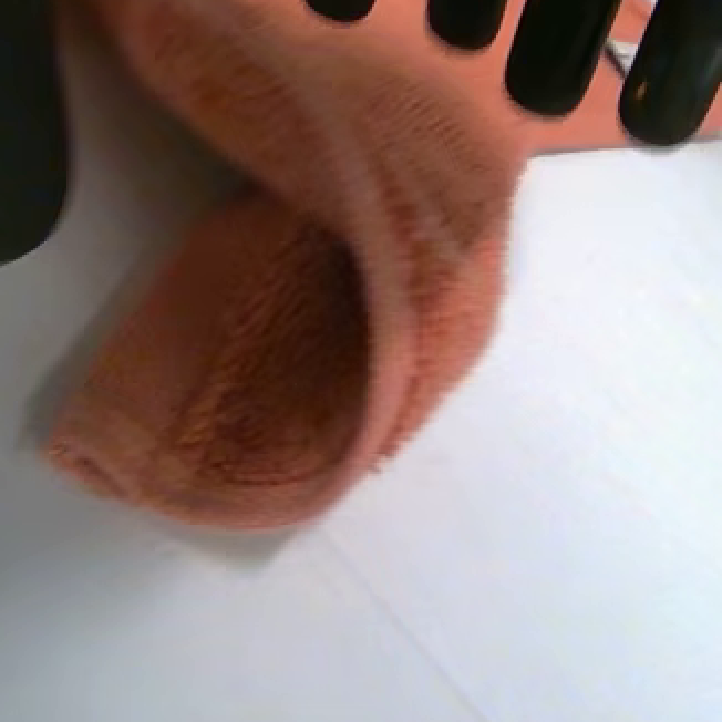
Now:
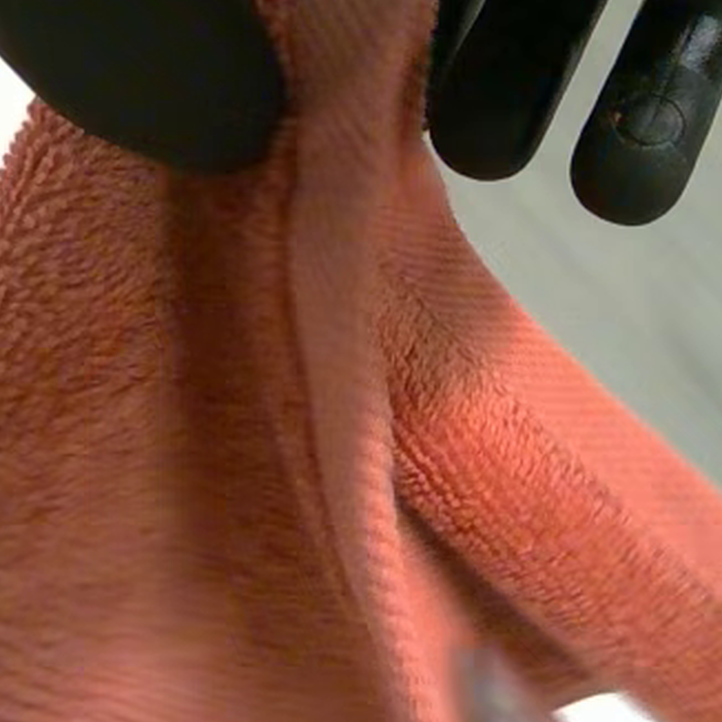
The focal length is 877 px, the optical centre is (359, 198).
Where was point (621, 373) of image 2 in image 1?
out of view
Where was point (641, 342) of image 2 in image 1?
out of view
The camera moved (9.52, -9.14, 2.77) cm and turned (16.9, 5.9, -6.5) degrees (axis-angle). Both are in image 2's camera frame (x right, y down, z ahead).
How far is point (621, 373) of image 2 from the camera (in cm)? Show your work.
Same point in image 1: out of view, so can't triangulate
Depth ≈ 55.7 cm
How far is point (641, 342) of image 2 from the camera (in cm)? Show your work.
Same point in image 1: out of view, so can't triangulate
Depth ≈ 55.2 cm
